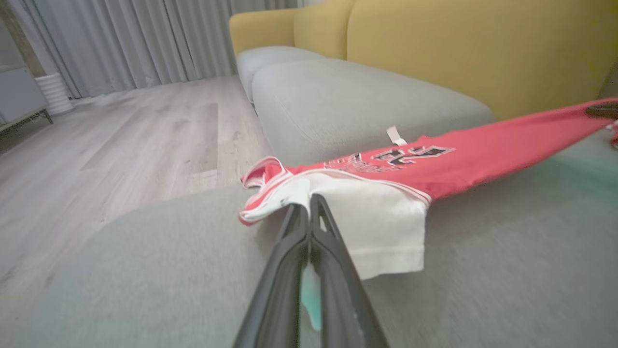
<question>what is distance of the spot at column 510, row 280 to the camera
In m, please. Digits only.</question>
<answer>0.18</answer>
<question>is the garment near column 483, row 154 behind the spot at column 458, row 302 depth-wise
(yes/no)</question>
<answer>yes</answer>
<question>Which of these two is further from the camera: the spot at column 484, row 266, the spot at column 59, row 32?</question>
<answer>spot at column 59, row 32</answer>
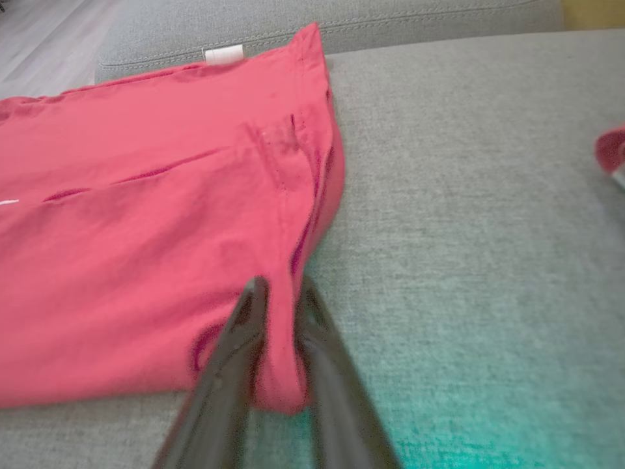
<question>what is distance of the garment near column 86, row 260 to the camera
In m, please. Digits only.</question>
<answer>0.10</answer>
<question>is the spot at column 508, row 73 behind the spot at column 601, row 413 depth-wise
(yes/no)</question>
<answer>yes</answer>
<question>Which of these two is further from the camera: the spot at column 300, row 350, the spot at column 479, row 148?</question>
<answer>spot at column 479, row 148</answer>
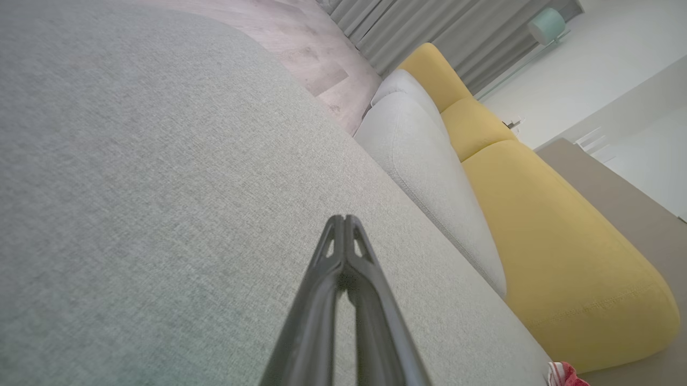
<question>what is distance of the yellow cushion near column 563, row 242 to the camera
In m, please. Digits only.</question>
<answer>0.78</answer>
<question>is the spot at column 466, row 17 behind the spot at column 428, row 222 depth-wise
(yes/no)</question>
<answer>yes</answer>
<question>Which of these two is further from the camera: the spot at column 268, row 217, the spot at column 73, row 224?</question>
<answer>spot at column 268, row 217</answer>
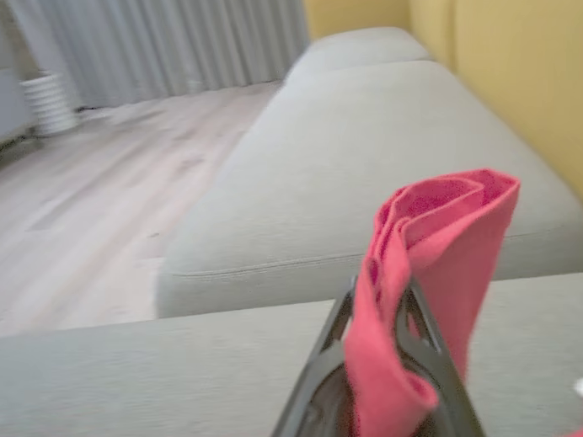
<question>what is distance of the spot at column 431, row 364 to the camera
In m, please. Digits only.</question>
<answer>0.07</answer>
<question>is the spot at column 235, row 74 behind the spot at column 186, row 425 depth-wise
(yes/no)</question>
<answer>yes</answer>
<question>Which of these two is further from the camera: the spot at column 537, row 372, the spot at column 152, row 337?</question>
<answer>spot at column 152, row 337</answer>
